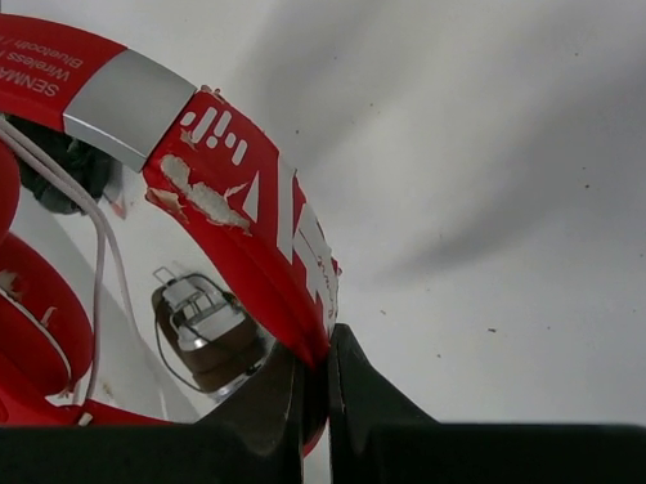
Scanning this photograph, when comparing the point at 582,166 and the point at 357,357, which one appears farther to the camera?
the point at 582,166

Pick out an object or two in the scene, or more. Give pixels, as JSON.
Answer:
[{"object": "band", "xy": [247, 192]}]

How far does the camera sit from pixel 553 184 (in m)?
0.24

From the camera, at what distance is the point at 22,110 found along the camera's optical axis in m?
0.08

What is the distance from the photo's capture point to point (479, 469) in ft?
0.10

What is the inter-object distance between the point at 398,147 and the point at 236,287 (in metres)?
0.21

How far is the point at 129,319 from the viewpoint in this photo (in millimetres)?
826

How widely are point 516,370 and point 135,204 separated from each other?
1.472 ft

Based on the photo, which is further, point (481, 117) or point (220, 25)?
point (220, 25)

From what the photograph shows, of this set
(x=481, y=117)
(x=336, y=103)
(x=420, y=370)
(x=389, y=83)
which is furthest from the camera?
(x=420, y=370)

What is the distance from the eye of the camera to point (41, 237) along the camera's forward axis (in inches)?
35.56

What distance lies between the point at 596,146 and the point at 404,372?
0.765ft

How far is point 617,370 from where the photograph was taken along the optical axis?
0.870 feet

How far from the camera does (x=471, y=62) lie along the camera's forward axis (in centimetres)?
24.0

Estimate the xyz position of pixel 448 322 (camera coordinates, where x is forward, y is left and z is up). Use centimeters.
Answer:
(33.4, -8.3, -5.4)

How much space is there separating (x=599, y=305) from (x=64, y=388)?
0.816 ft

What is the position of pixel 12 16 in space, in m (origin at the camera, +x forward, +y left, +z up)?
(0.094, 0.057, 0.042)

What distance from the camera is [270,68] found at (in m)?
0.33
